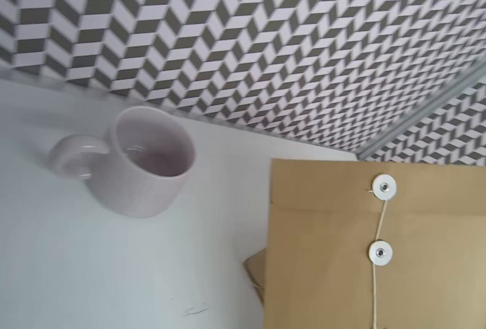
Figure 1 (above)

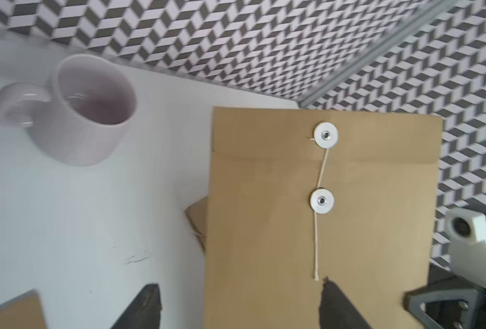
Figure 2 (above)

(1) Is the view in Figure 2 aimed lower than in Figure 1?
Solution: yes
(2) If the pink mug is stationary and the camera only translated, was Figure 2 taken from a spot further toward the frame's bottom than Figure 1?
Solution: yes
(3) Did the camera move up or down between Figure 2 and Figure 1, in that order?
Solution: up
